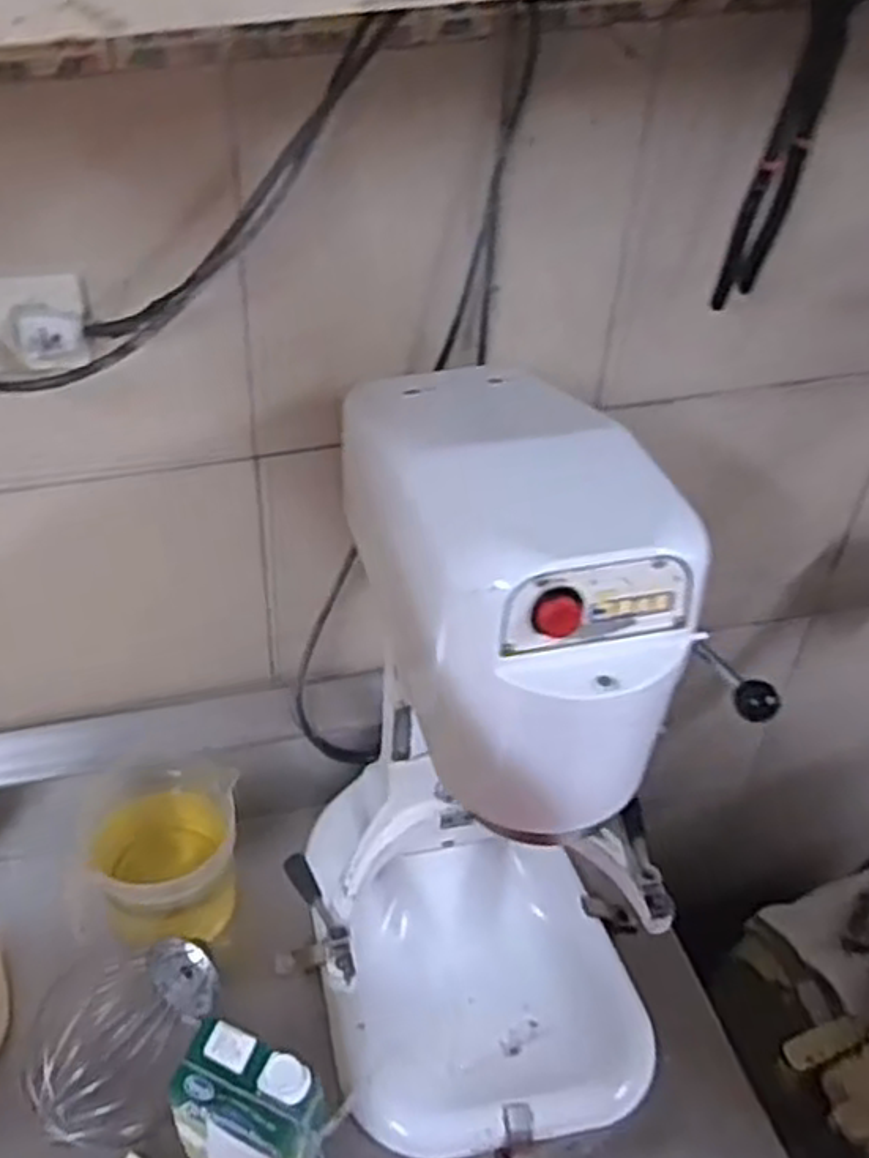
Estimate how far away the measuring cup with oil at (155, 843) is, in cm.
94.8
